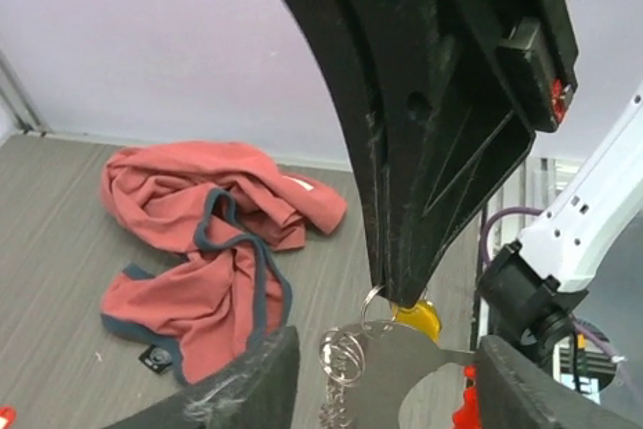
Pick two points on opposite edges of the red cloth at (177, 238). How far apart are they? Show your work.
Real size ≈ 25.8 cm
Edges: (101, 195), (284, 299)
Size in pixels = √((284 − 101)² + (299 − 195)²) = 210 px
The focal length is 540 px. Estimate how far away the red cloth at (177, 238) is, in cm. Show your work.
Depth = focal length × real size ÷ size in pixels = 540 × 25.8 ÷ 210 = 66.3 cm
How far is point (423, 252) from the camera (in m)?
0.197
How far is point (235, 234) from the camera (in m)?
0.612
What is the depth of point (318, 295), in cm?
62.8
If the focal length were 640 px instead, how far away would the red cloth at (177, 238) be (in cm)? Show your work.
Depth = focal length × real size ÷ size in pixels = 640 × 25.8 ÷ 210 = 78.6 cm
